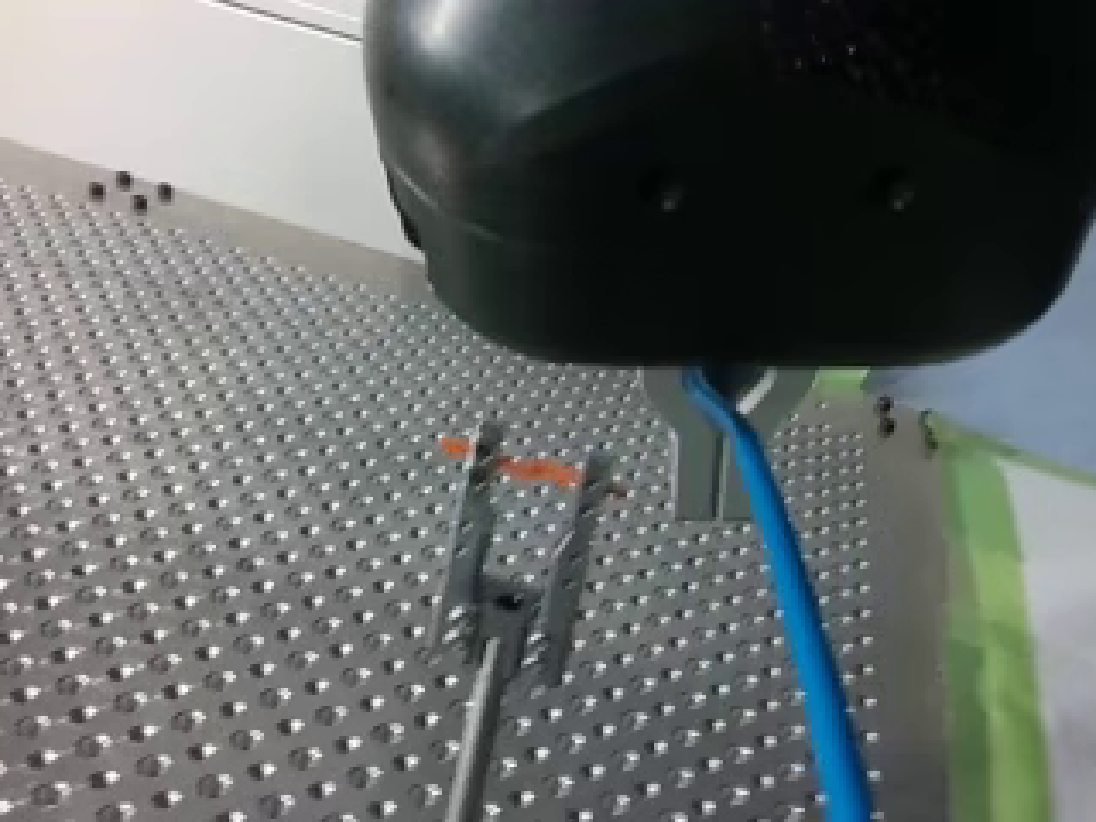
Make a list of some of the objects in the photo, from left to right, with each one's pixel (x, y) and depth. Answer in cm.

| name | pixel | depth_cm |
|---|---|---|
| metal post | [484, 700] | 25.2 |
| metal forked holder | [501, 625] | 23.9 |
| green tape | [827, 381] | 69.8 |
| green tape | [998, 768] | 41.1 |

